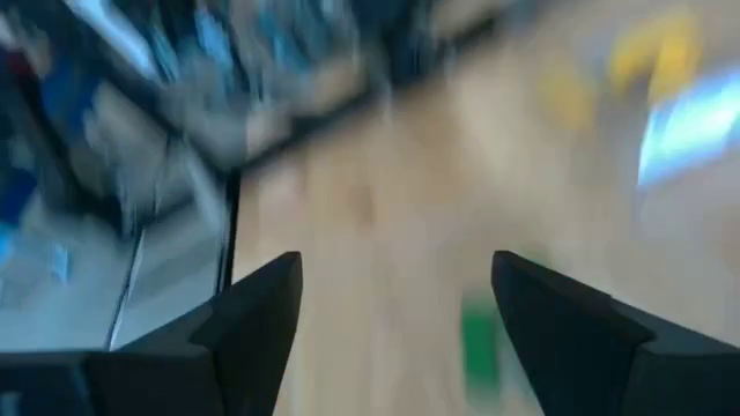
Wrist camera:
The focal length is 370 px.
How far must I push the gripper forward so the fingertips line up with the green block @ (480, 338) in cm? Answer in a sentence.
That'd be 15.5 cm.

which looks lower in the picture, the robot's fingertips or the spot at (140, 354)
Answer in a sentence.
The spot at (140, 354) is lower in the picture.

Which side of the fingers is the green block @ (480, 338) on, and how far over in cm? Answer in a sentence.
That's 8.2 cm to the right.

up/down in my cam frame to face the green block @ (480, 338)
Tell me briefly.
Down, as the camera sees it.

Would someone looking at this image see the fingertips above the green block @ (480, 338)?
Yes.

